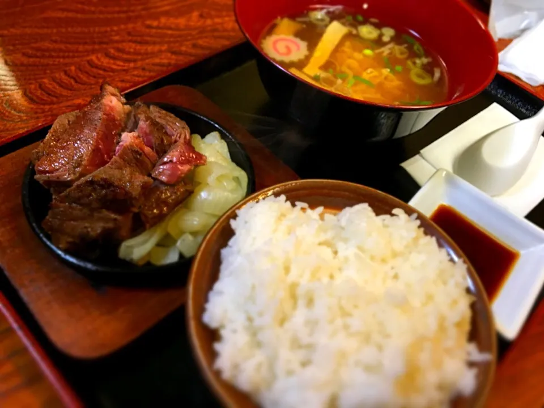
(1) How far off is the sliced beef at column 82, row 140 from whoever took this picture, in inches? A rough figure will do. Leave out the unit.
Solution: 12
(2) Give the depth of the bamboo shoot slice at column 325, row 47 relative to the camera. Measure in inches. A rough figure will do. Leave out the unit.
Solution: 15
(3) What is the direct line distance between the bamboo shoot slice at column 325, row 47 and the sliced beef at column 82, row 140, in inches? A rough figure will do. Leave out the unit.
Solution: 7
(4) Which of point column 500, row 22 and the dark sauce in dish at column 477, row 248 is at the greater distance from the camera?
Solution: point column 500, row 22
